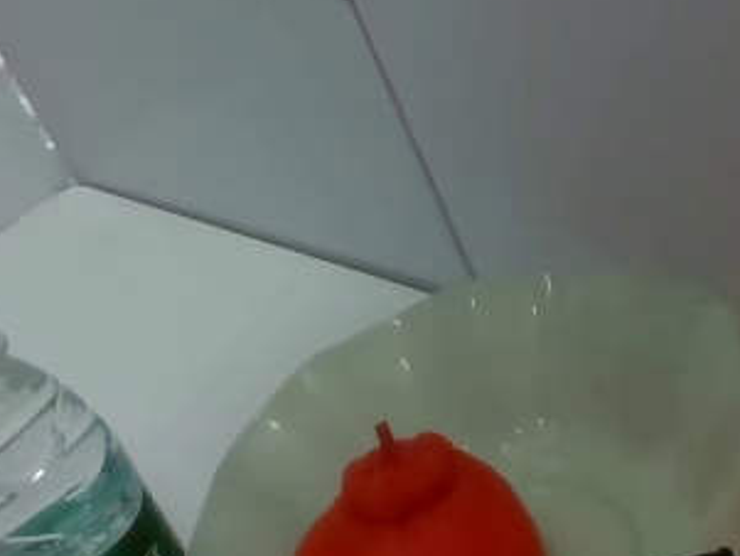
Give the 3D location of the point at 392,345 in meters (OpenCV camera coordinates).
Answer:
(0.009, 0.027, 0.604)

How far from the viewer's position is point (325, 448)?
58.4 cm

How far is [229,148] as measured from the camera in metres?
0.780

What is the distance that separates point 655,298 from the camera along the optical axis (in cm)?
55.9

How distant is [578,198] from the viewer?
1.895ft

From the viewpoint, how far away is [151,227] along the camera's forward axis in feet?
2.912

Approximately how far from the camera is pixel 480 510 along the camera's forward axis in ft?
1.677

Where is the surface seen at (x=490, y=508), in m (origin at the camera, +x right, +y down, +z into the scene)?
(0.041, 0.079, 0.515)

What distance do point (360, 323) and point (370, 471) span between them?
0.217 meters

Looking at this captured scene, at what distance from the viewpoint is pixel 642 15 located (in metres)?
0.487

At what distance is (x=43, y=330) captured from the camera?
2.741 feet

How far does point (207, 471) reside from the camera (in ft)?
2.195

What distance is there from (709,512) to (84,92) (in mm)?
501

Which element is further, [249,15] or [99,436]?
[249,15]

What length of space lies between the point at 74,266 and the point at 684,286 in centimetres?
44.0

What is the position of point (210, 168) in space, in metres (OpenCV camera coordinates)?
(-0.088, -0.060, 0.815)

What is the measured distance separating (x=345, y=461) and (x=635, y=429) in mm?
111

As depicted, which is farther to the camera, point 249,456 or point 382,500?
point 249,456

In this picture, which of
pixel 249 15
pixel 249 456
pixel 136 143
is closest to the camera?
pixel 249 456

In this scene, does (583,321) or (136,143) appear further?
(136,143)

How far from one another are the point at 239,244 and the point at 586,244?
0.279m

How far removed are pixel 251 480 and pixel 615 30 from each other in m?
0.214

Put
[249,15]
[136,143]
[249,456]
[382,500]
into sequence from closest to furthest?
[382,500] < [249,456] < [249,15] < [136,143]
